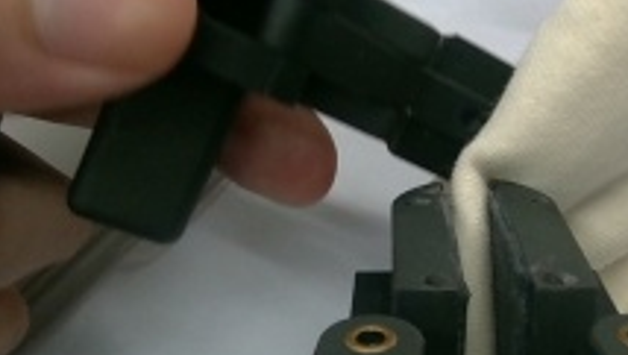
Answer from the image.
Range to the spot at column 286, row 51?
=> It's 0.073 m away.
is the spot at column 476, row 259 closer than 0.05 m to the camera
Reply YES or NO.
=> NO
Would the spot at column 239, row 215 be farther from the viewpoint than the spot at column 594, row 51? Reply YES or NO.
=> YES
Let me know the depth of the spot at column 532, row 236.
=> Its depth is about 0.091 m.
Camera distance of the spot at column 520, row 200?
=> It's 0.102 m away.
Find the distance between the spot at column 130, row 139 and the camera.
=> It's about 0.085 m away.
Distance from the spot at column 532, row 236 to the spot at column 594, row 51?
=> roughly 0.030 m
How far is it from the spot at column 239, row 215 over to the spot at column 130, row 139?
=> Best guess: 0.086 m.
